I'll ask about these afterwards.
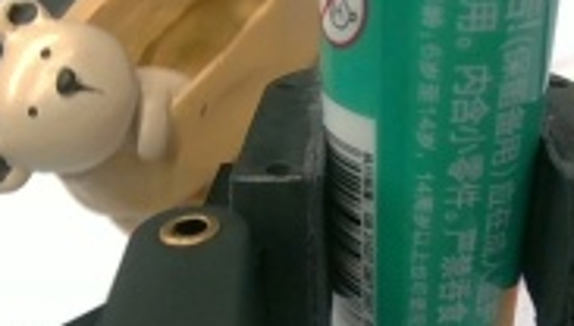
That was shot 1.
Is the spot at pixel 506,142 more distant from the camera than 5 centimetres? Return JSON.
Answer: {"estimate": true}
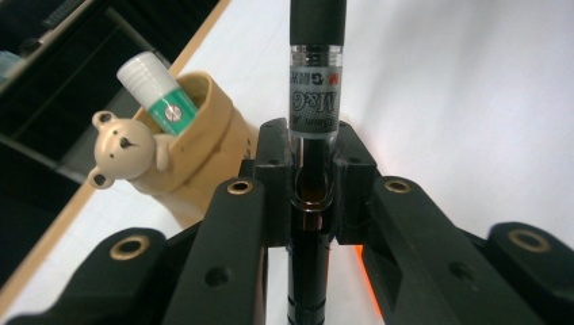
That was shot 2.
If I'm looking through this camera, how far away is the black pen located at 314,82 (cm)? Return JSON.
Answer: {"estimate_cm": 8.4}
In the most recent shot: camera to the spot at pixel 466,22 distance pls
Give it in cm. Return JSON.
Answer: {"estimate_cm": 19.8}
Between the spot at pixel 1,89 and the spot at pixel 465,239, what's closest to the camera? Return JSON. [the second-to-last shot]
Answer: {"estimate": "spot at pixel 465,239"}
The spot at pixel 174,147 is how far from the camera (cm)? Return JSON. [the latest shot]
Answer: {"estimate_cm": 14.5}
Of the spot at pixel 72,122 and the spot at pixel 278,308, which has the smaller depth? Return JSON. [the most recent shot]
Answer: {"estimate": "spot at pixel 278,308"}
